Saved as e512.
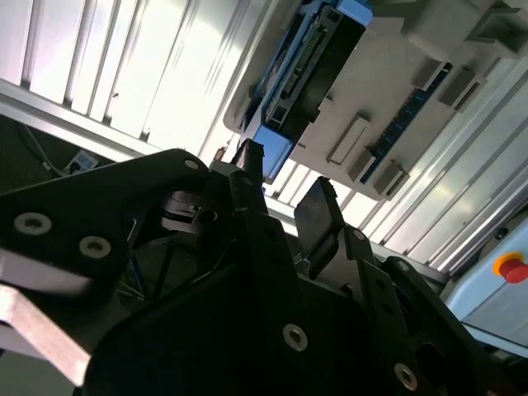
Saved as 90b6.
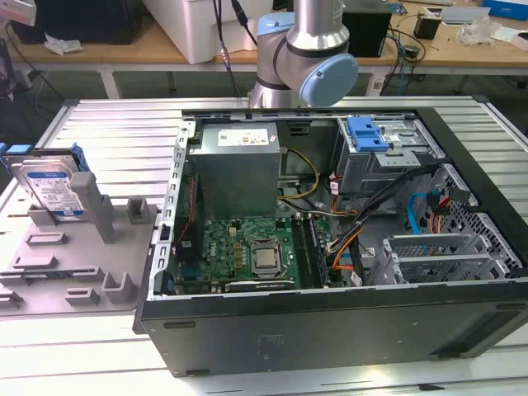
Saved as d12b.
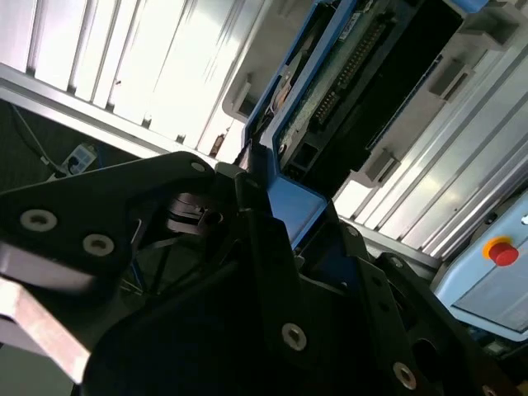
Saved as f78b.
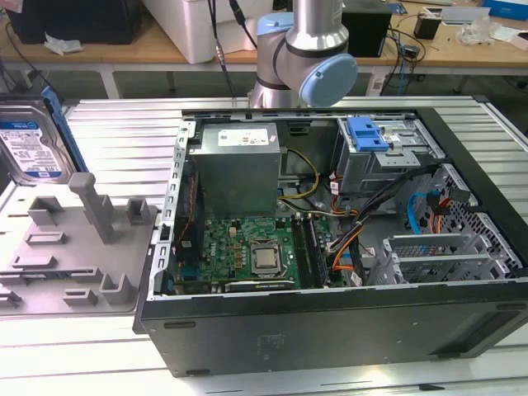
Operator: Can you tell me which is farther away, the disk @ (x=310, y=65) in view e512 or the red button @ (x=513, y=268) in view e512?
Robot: The red button
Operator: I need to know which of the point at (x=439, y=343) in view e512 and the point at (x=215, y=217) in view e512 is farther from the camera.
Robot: The point at (x=215, y=217) in view e512
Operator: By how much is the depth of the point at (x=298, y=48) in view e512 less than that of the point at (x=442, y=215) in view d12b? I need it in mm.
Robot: 240 mm
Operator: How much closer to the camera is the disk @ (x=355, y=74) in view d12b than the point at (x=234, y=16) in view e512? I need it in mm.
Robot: 175 mm
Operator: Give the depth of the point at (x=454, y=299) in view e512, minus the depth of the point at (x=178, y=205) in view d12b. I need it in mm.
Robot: 317 mm
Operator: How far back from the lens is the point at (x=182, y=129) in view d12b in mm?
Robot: Approximately 363 mm
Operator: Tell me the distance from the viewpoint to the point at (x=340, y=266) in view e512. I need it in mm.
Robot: Approximately 110 mm
